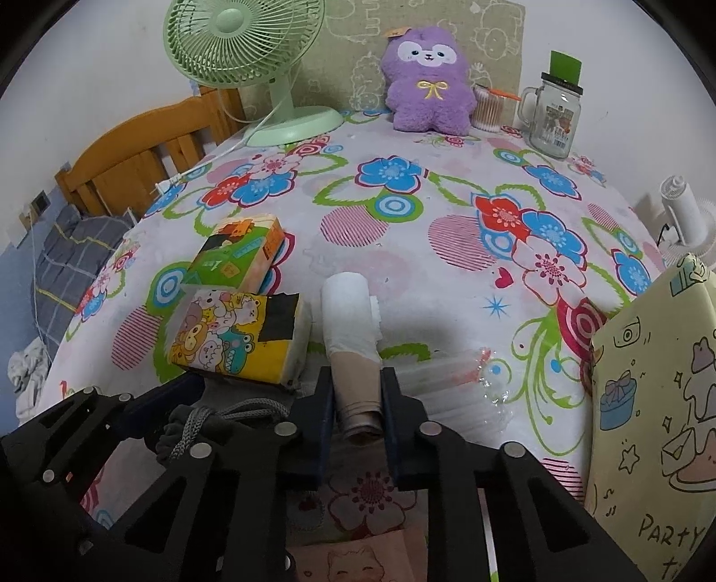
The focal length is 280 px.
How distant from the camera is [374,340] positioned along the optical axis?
131 mm

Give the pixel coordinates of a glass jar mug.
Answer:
(555, 117)

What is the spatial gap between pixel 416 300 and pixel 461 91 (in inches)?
13.97

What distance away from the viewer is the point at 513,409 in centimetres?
12.0

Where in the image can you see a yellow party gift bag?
[658, 403]

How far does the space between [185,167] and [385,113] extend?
0.499 meters

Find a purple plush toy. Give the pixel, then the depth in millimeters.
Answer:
(428, 76), 279 millimeters

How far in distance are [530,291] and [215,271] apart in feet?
0.687

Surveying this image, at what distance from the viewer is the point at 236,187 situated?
275 millimetres

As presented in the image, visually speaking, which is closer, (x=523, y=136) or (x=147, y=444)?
(x=147, y=444)

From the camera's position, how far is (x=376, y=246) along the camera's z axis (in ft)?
0.638

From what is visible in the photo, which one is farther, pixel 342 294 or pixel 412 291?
pixel 412 291

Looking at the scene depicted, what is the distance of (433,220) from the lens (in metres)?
0.210

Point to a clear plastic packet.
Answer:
(448, 376)

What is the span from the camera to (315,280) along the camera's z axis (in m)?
0.180

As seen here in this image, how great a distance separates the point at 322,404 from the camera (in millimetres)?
90

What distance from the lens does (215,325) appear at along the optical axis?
5.40 inches

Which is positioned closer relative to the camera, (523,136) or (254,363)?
(254,363)

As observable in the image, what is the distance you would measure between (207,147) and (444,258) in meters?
0.642

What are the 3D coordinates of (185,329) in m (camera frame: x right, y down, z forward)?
(-0.098, 0.013, 0.137)

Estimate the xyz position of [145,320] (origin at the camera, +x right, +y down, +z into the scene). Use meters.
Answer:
(-0.166, 0.011, 0.172)
